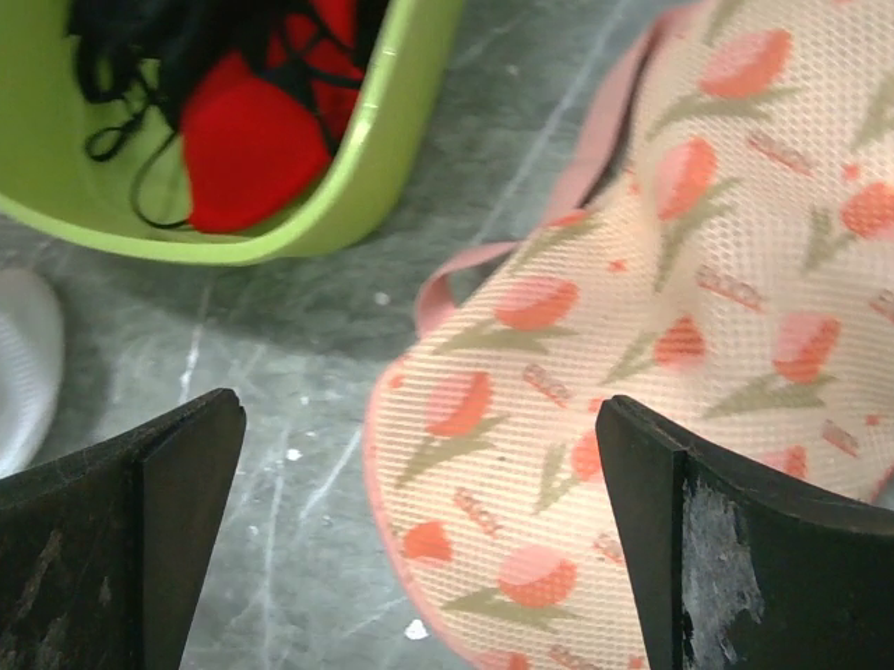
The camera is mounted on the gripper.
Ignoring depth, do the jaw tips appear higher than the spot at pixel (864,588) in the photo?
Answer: yes
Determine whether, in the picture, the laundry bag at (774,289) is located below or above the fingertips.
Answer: above
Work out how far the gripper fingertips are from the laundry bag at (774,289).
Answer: 4.5 inches
